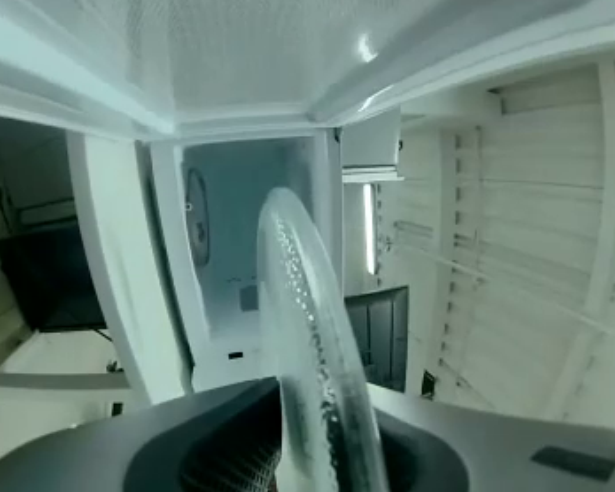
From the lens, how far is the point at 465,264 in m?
2.56

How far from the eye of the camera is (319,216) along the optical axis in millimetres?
357

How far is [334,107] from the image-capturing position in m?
0.23

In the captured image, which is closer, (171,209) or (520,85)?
(171,209)

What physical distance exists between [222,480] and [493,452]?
0.256 ft

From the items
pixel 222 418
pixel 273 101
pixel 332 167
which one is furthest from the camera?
pixel 332 167

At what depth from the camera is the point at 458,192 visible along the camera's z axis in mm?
2518

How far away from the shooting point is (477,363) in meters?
2.44

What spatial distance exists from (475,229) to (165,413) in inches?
112.41

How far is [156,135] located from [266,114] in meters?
0.12

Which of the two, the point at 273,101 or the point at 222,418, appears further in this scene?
the point at 273,101

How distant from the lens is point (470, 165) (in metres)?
2.31

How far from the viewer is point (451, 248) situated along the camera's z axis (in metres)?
2.72

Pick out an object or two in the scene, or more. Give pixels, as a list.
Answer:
- plate (314,383)

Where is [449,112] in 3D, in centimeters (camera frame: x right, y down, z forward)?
(101.4, -95.1, 168.7)

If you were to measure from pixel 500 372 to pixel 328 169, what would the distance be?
2.90 metres

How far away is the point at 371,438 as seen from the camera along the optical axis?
0.07 meters

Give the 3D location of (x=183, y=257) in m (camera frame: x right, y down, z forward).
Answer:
(-0.159, 0.015, 0.323)
